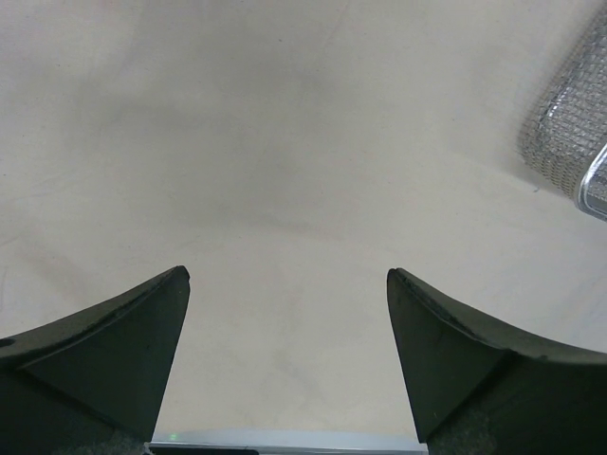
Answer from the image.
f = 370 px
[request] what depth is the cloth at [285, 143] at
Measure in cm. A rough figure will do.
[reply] Estimated at 24 cm.
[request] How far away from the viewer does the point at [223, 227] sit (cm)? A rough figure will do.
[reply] About 26 cm.
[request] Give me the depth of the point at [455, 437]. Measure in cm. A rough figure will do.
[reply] I'd say 8 cm.
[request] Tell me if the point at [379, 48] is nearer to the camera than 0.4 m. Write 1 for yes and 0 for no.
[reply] 1
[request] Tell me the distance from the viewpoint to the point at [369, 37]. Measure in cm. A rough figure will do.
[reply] 21 cm from the camera.
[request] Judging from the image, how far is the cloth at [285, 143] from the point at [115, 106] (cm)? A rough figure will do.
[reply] About 10 cm apart.
